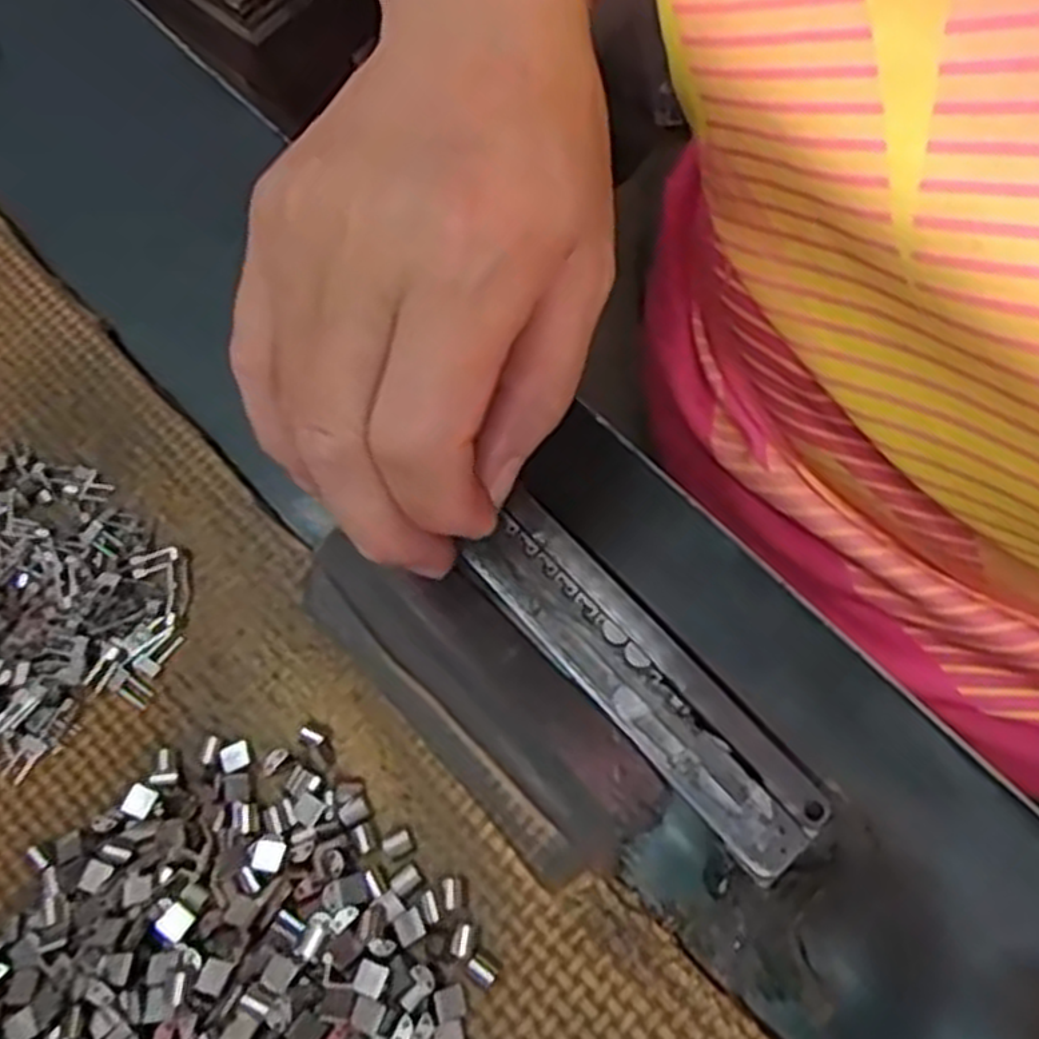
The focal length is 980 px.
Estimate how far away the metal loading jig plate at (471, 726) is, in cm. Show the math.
Opposite edges: (329, 535), (616, 862)
True size ≈ 10.8 cm
Size in the image = sqrt((616 - 329)^2 + (862 - 535)^2) = 435 px
Distance = focal length * true size / size in the image = 980 * 10.8 / 435 = 24.3 cm
